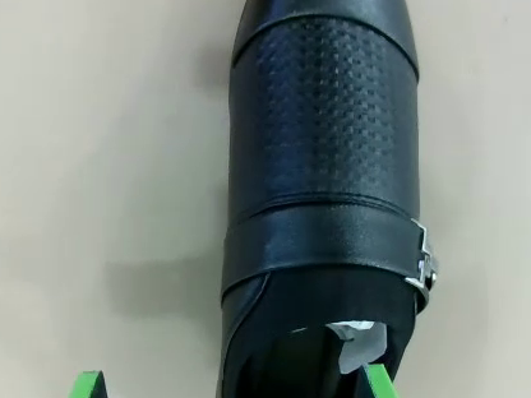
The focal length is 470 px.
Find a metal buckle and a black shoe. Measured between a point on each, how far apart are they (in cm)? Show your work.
Metal buckle: pixel (428, 265), depth: about 15.4 cm
Black shoe: pixel (323, 240), depth: about 14.5 cm
Gap across the image: about 4.1 cm
Depth gap = 15.4 - 14.5 = 0.9 cm
Total distance = sqrt(gap across the image^2 + depth gap^2) = sqrt(4.1^2 + 0.9^2) = 4.2 cm
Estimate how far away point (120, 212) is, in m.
0.228
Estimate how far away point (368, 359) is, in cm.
15.6
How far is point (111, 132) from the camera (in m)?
0.216
